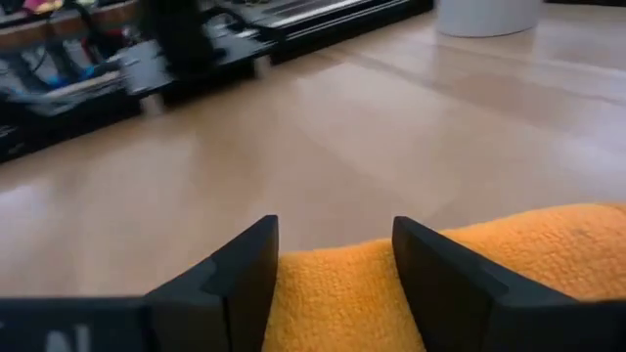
Prompt: How far am I from the orange cloth seen at [339, 307], measured at the fingertips?
Response: 2.6 cm

